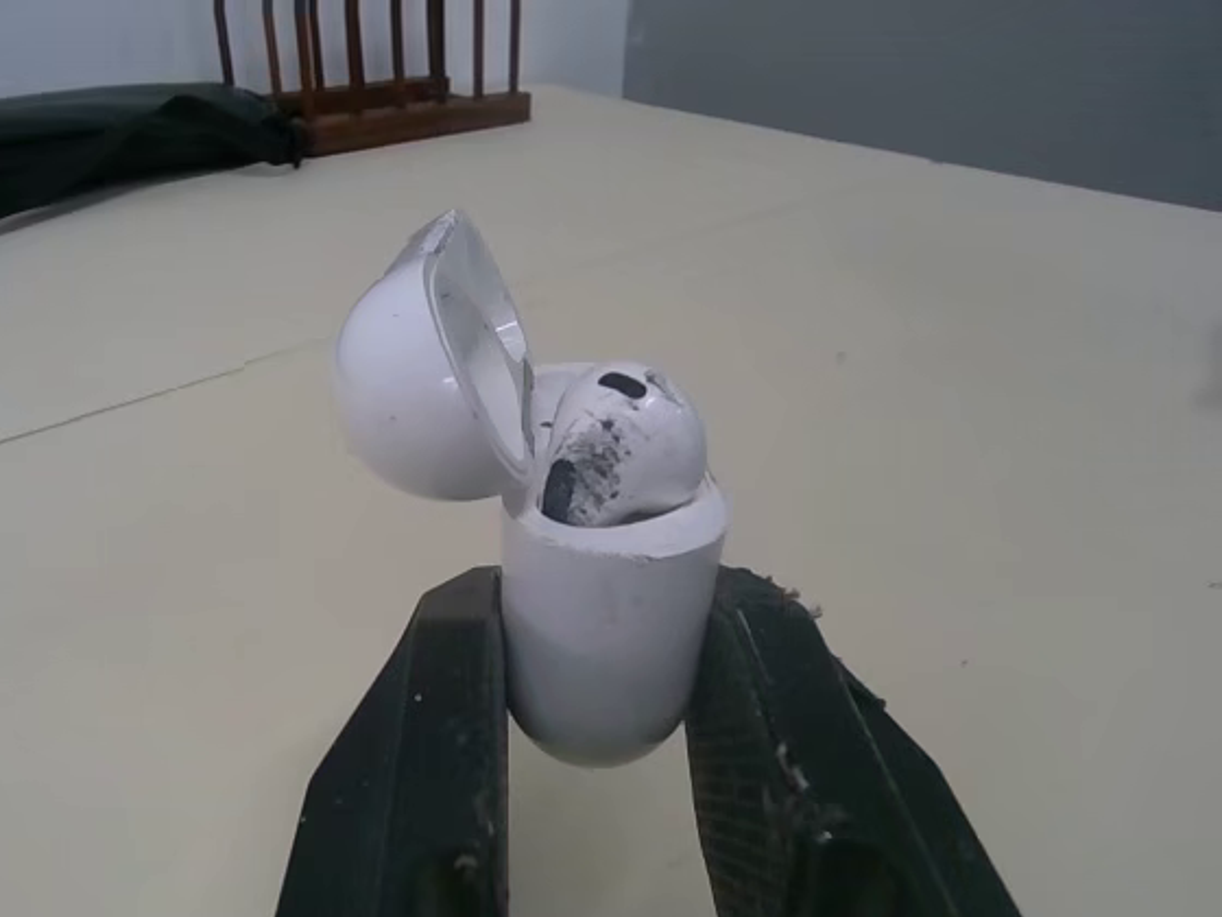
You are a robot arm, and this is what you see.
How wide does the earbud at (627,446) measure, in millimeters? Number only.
14

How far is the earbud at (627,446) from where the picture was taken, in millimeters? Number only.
71

